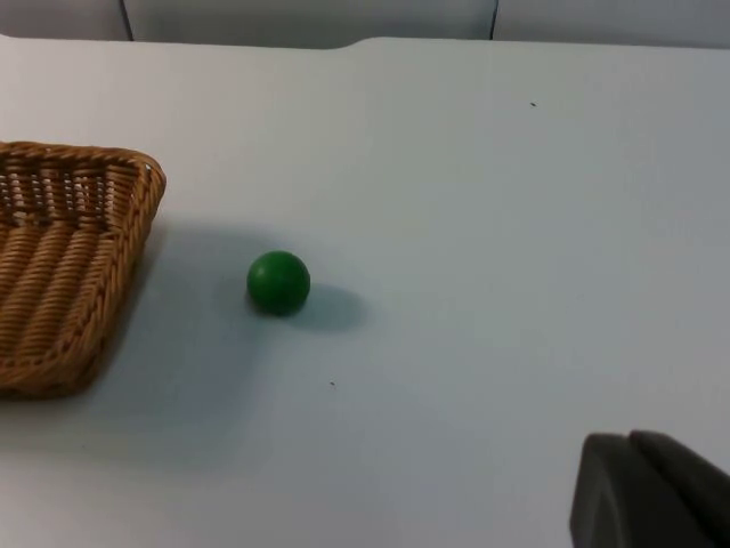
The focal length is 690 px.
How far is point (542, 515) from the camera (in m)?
0.388
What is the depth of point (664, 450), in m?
0.111
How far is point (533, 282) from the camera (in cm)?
51.0
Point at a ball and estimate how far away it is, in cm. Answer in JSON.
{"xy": [277, 282], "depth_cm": 46.5}
